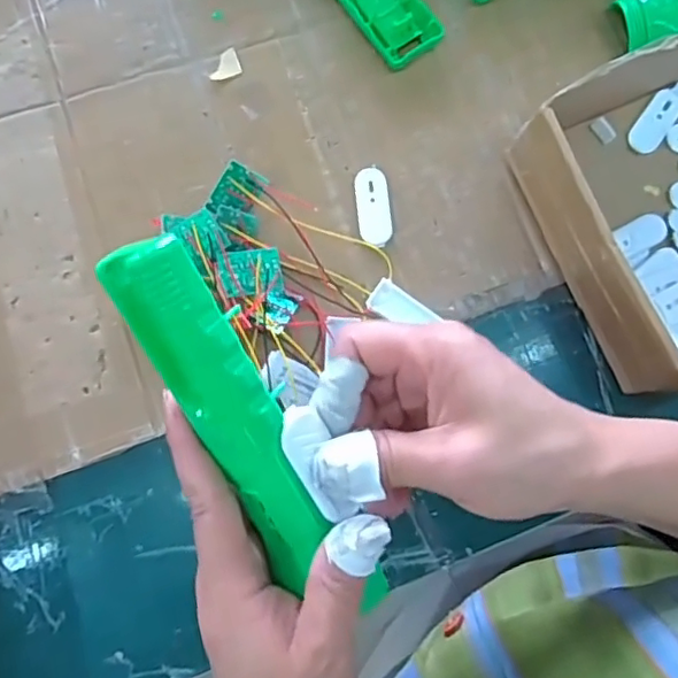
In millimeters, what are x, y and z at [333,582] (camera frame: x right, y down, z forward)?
(-1, 83, 237)

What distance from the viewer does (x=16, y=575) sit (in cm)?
37.8

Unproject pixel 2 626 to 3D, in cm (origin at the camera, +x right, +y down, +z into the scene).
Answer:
(-18.1, 15.4, 37.8)

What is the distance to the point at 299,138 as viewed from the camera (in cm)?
40.8

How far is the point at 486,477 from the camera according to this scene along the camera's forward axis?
229 mm

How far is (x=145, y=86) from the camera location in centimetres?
41.5

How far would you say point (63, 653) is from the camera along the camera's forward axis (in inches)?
14.81

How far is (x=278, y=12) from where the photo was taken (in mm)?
424

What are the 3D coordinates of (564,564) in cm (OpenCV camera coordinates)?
(12.4, 12.2, 36.9)

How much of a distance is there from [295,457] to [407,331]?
61 millimetres

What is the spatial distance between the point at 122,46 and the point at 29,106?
7.1 cm

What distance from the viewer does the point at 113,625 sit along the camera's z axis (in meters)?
0.38

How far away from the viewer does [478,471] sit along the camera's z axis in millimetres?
228

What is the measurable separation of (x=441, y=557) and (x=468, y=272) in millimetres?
165

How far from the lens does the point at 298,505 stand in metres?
0.24

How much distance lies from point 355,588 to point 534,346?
0.693 feet

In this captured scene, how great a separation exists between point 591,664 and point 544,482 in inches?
3.16

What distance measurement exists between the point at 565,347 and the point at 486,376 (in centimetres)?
18.9
